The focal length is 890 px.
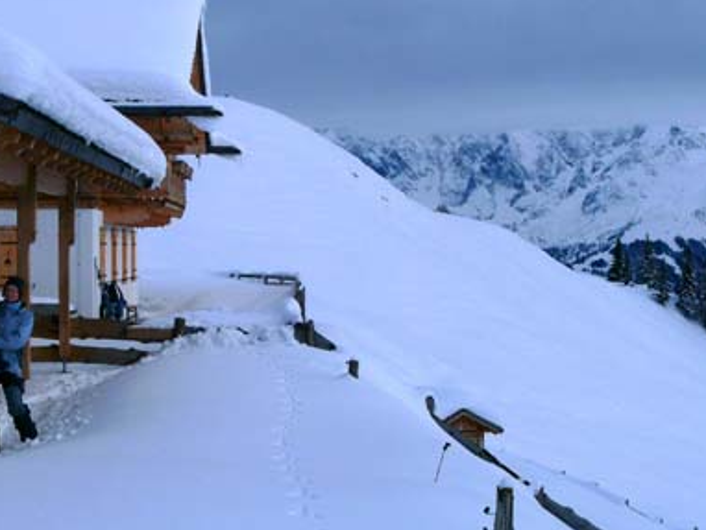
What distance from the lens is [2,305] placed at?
8.29m

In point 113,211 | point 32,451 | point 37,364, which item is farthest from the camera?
point 113,211

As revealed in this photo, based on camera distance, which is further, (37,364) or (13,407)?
(37,364)

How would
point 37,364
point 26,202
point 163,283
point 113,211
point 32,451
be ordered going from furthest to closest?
point 163,283
point 113,211
point 37,364
point 26,202
point 32,451

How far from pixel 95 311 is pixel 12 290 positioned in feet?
41.5

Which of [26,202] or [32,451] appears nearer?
[32,451]

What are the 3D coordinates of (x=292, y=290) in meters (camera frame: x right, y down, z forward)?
(-2.03, 0.87, 29.89)

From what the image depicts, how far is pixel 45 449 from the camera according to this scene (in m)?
7.70

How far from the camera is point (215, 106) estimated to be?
1630 cm

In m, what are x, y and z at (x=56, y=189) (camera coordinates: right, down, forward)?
(-4.38, -1.12, 13.05)

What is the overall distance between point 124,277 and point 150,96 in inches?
450

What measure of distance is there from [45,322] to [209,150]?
877 cm

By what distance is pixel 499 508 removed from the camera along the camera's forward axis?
222 inches

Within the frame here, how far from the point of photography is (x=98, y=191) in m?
14.7

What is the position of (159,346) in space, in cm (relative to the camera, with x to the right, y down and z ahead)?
(-334, 141, 1526)

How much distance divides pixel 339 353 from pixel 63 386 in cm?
693

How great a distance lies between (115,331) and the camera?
1418cm

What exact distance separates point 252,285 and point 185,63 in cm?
1736

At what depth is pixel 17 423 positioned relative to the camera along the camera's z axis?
852 centimetres

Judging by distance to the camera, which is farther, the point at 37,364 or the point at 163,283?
the point at 163,283

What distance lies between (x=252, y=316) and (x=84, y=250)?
14.5ft

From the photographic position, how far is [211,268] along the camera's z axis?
46.7 metres

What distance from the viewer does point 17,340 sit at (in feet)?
27.1
